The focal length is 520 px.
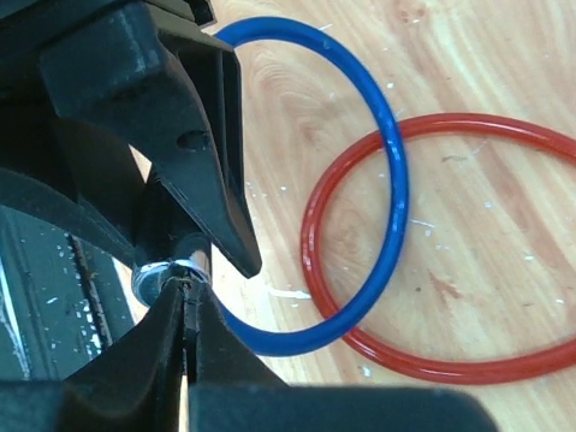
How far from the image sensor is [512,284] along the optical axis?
0.334m

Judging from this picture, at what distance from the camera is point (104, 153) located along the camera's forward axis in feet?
0.510

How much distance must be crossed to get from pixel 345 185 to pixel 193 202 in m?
0.229

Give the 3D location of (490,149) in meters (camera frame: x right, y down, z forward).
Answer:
(0.128, -0.042, 0.355)

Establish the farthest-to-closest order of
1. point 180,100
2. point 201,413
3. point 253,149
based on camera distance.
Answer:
point 253,149 > point 180,100 > point 201,413

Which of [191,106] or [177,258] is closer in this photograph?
[191,106]

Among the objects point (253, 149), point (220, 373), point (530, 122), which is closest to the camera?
point (220, 373)

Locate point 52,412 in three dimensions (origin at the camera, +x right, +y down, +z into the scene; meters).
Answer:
(-0.015, 0.013, 0.031)

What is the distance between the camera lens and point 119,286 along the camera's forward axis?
0.379 m

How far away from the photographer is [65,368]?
0.366 meters

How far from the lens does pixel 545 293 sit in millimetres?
330

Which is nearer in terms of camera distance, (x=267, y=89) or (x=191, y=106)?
(x=191, y=106)

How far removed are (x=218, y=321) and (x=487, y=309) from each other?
0.871ft

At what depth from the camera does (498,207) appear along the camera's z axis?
0.346 metres

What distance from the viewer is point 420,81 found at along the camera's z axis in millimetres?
373

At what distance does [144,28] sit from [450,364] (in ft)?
0.953

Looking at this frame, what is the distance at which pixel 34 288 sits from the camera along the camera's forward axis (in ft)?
1.258

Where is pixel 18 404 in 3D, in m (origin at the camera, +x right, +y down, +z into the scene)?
(-0.017, 0.012, 0.030)

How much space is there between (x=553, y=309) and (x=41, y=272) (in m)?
0.355

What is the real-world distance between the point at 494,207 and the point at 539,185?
2.9 centimetres

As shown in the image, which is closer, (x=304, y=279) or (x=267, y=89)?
(x=304, y=279)

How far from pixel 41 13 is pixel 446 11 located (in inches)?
13.76

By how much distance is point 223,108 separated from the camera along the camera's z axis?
16.1cm
